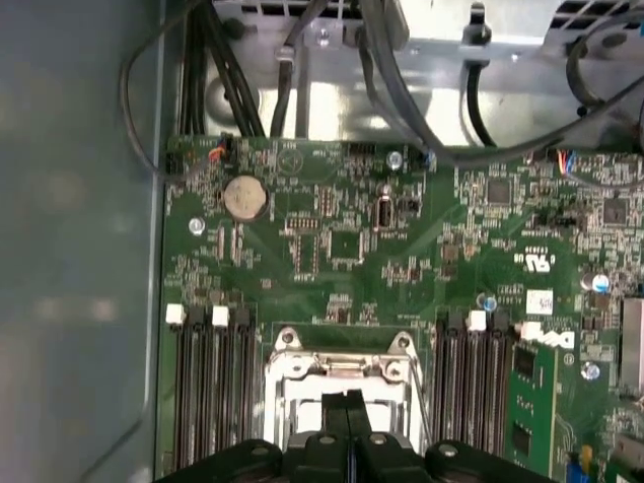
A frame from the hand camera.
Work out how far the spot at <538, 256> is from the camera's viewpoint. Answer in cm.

20 centimeters.

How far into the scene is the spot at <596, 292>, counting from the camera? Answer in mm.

193 millimeters.

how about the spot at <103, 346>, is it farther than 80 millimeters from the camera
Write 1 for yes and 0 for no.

1

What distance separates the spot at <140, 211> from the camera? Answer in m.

0.18 meters.

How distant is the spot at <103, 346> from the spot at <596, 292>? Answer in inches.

9 inches.

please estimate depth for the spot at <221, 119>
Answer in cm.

21 centimeters.

